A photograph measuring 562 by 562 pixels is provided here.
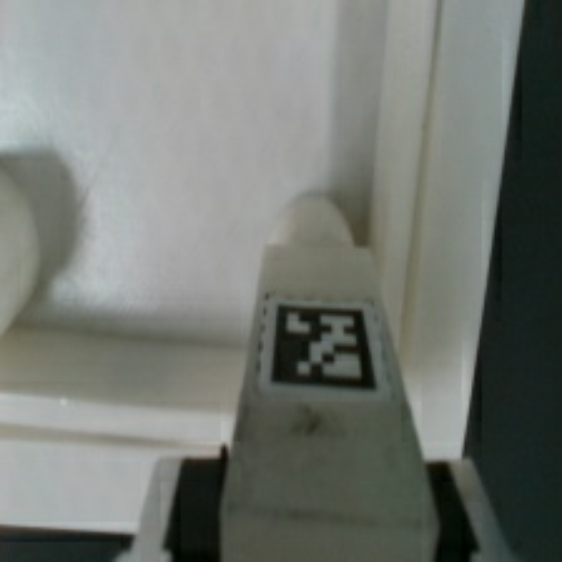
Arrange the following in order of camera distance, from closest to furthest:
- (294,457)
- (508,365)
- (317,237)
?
1. (294,457)
2. (317,237)
3. (508,365)

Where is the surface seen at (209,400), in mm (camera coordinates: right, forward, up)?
(-24, 128, -22)

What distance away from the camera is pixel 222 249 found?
13.9 cm

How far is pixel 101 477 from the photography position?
0.130 m

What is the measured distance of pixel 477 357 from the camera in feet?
0.496

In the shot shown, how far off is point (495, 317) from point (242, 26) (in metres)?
0.108

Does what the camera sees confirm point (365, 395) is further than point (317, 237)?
No

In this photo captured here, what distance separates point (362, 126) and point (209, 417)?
2.85 inches

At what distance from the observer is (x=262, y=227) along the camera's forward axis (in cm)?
13.8

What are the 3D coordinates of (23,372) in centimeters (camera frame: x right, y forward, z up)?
(-8.6, 13.0, -1.8)

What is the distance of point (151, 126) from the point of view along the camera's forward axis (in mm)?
131

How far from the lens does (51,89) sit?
0.423ft

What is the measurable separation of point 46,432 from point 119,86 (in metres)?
0.066

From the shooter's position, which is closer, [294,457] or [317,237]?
[294,457]

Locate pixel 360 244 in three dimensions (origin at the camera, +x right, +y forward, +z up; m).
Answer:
(0.026, 0.138, 0.006)

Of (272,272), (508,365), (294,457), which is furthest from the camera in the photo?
(508,365)

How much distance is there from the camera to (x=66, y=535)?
0.168 m

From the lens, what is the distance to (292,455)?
63 millimetres

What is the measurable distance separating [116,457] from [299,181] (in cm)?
7.8

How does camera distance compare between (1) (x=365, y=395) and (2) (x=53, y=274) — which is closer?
(1) (x=365, y=395)

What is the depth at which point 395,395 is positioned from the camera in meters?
0.071

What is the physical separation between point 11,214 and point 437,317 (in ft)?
0.444

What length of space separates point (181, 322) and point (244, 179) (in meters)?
0.038
